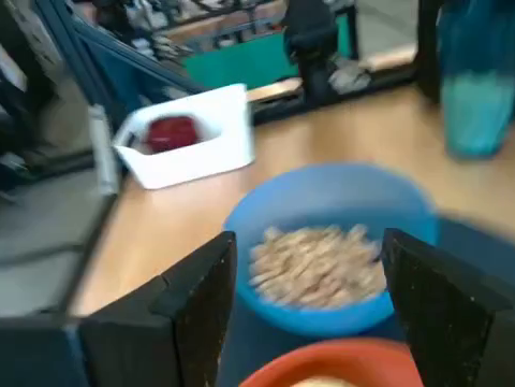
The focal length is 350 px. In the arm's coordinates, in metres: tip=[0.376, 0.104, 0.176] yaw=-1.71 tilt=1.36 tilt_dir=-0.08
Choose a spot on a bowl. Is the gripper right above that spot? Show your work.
Bowl: pixel (326, 258)
Going straight down, the gripper lands: below the picture
Error right in the picture ≈ -0.001 m
Error up in the picture ≈ 0.143 m
Picture right, in the arm's axes = (cos(yaw), sin(yaw)) = (cos(-1.71), sin(-1.71)) = (-0.139, -0.990)
Picture up, in the arm's axes = (-sin(yaw), cos(yaw)) = (0.990, -0.139)
Move = error right × picture right + error up × picture up = -0.001 × (-0.139, -0.990) + 0.143 × (0.990, -0.139) = (0.142, -0.019) m
Goal = tip + move = (0.376, 0.104) + (0.142, -0.019) = (0.518, 0.085) m
Distance to move = √(0.142² + (-0.019)²) = 0.143 m
Lined up (within 0.02 m)? 0.143 ≥ 0.02, so no
